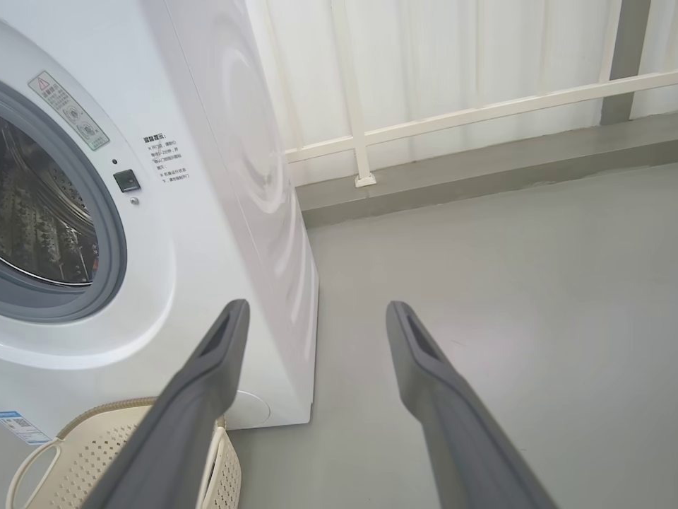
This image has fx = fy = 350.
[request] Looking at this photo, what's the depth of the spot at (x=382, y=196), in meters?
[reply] 1.221
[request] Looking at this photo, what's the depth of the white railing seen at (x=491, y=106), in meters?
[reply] 1.240
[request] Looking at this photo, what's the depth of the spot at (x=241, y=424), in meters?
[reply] 0.562
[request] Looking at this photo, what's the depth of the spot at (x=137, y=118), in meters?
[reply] 0.312
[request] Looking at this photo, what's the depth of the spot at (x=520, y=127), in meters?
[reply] 1.357
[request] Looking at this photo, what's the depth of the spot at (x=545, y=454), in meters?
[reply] 0.491
